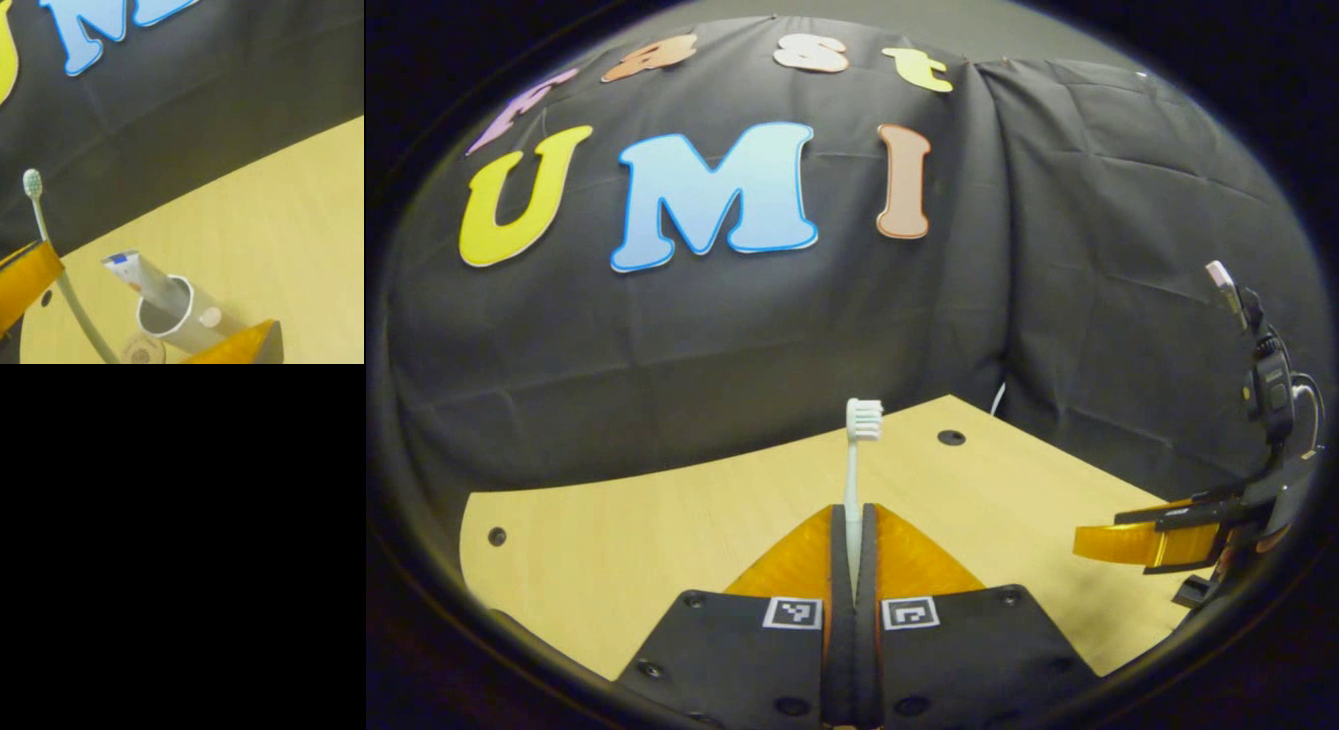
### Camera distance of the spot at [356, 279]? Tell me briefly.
The camera sees the spot at [356, 279] at a depth of 11.0 inches.

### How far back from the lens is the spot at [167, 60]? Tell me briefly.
From the viewpoint of this photo, the spot at [167, 60] is 23.4 inches away.

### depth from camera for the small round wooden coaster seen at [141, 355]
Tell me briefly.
The small round wooden coaster seen at [141, 355] sits 15.0 inches from the camera.

